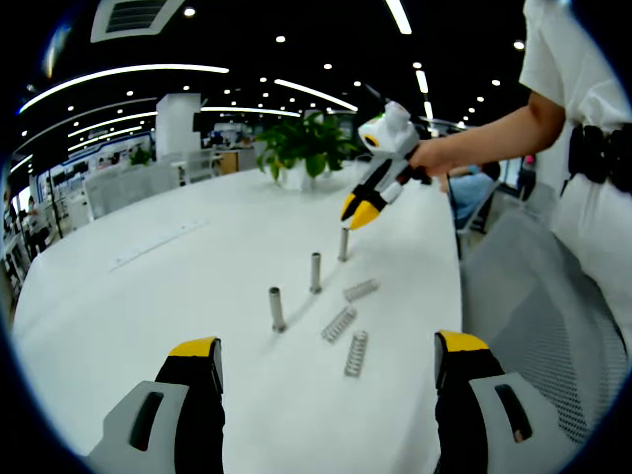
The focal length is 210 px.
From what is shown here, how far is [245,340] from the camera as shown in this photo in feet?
0.68

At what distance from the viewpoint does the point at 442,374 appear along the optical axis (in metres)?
0.07

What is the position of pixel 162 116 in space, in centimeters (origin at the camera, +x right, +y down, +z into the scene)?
(-384.8, -299.1, 359.3)

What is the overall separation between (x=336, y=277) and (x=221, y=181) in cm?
91.0

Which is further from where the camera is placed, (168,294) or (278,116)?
(278,116)

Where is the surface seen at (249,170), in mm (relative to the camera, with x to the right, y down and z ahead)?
(-433, -430, 1283)

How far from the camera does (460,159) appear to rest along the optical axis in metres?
0.26

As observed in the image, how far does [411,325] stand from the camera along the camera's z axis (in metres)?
0.23

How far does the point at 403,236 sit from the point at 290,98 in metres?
6.28

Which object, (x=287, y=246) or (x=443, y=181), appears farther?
(x=443, y=181)

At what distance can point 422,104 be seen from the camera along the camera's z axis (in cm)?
434.2

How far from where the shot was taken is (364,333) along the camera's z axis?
21.5 cm

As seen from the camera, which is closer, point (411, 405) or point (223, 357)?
point (411, 405)

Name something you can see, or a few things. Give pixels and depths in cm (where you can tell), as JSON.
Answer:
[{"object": "springs", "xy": [339, 323], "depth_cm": 23.4}, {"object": "mesh chair", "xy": [556, 296]}]

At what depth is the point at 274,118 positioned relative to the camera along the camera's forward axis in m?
5.48

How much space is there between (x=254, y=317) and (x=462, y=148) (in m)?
0.38

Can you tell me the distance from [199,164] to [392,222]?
10.038 feet

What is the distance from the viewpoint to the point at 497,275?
0.762 feet
